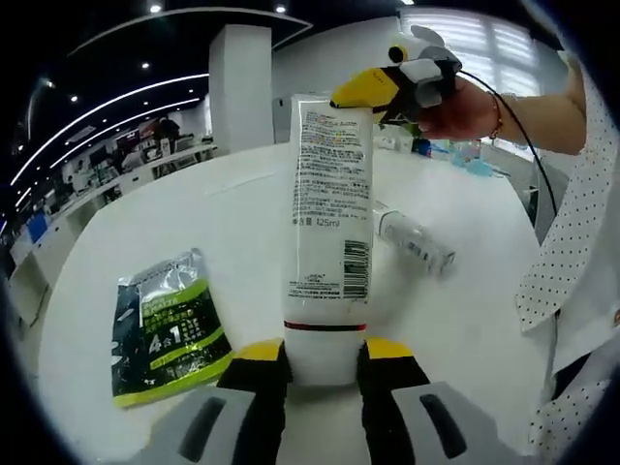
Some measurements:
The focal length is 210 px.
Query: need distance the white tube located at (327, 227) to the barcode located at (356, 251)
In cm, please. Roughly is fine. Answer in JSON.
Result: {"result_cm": 2}
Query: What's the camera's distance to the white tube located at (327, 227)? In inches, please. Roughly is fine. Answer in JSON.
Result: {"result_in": 4}
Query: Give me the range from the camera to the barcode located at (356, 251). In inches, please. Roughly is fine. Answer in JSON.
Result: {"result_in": 4}
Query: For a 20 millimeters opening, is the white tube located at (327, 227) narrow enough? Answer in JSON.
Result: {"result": false}
